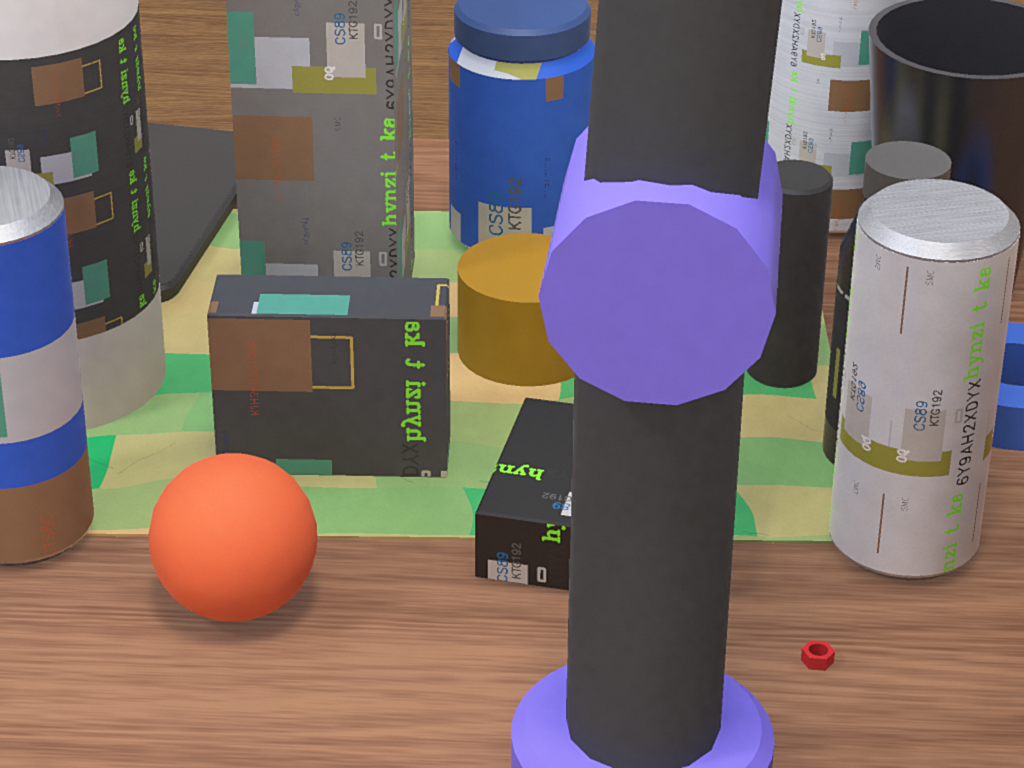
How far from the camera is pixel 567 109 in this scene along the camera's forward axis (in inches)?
40.32

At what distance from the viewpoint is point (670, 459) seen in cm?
67.3

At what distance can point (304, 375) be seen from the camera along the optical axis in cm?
90.0

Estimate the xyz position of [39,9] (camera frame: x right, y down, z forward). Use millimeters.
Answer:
(-162, -129, 857)

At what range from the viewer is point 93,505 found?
89.4 centimetres

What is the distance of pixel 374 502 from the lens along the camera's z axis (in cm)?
90.9

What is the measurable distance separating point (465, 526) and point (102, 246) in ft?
0.554

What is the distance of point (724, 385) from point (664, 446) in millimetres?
32

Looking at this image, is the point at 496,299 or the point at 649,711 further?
the point at 496,299

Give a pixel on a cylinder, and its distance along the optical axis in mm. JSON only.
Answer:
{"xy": [798, 277], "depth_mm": 950}

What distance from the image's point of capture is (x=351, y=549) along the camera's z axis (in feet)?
2.905

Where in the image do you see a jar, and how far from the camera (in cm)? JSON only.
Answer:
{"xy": [514, 112], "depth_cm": 101.8}

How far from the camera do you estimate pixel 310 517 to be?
835 mm

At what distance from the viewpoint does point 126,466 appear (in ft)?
3.042

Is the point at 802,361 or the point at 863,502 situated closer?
the point at 863,502

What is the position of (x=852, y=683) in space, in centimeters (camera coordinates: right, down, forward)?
(11.2, 9.9, 82.3)

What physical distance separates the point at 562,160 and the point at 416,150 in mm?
137

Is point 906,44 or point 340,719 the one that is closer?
point 340,719

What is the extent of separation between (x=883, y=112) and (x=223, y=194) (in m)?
0.295
